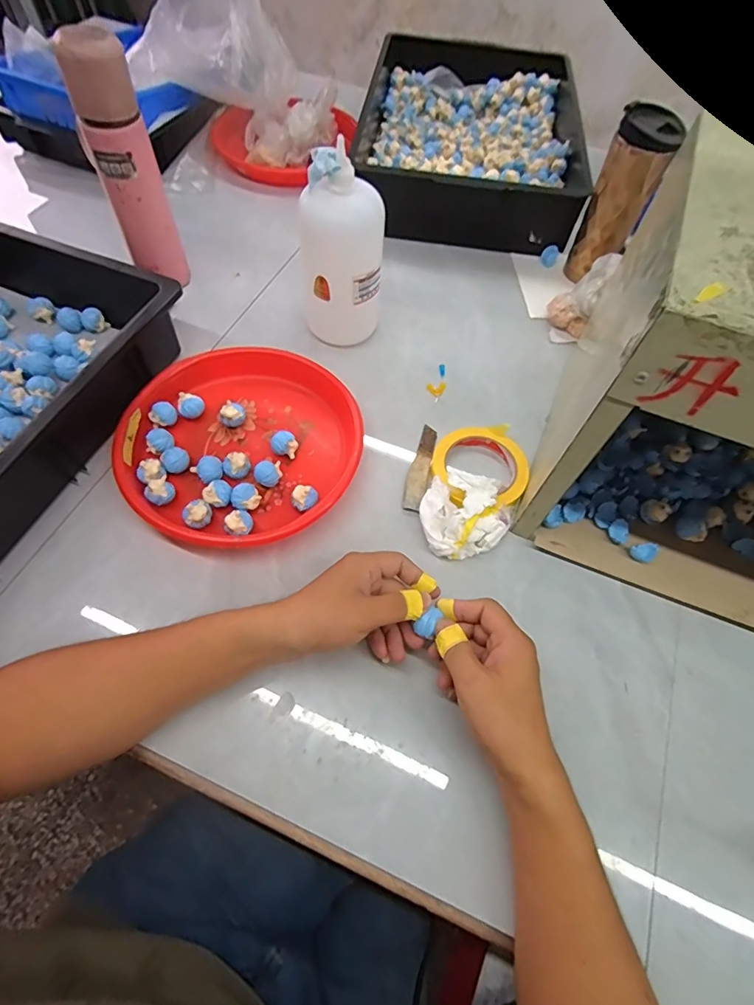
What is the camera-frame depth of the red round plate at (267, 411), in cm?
52.6
